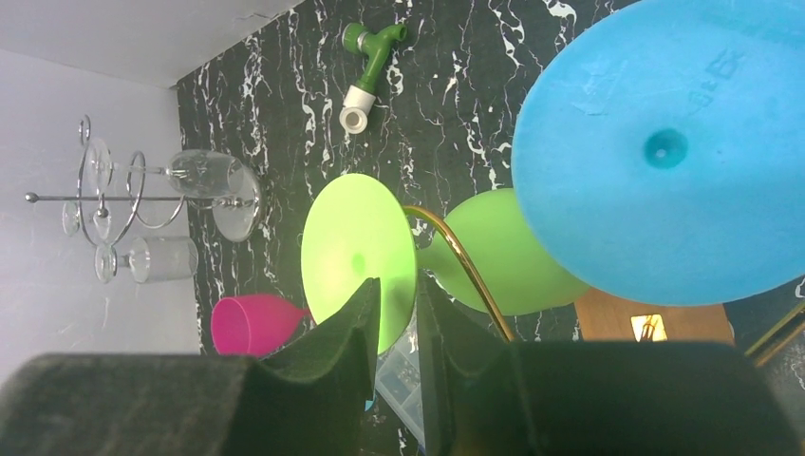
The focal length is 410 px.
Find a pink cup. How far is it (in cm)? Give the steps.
Pixel: (255, 318)
Edges: (211, 325), (297, 325)
Apparent size = 297 - 211 = 86 px
Physical size ≈ 10.9 cm
Depth = focal length × physical size / apparent size = 410 × 10.9 / 86 = 52.0 cm
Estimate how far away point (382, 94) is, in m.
0.57
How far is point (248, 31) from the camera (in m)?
0.73
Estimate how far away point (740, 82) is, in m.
0.09
